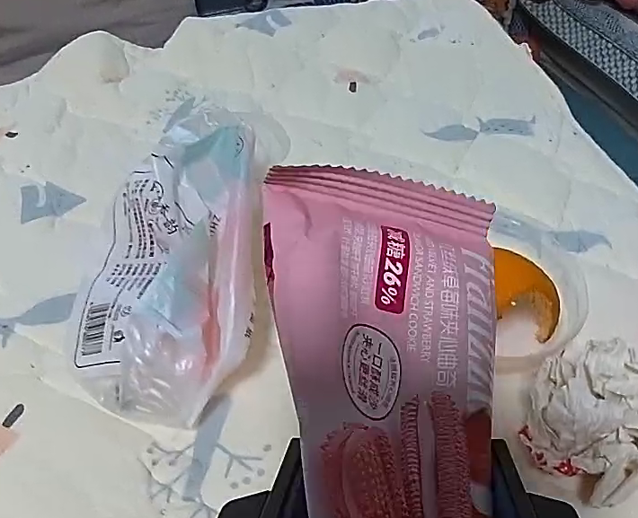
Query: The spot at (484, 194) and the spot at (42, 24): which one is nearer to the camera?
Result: the spot at (484, 194)
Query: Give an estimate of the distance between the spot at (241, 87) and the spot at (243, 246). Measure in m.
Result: 0.224m
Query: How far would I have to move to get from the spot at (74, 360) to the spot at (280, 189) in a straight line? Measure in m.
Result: 0.167m
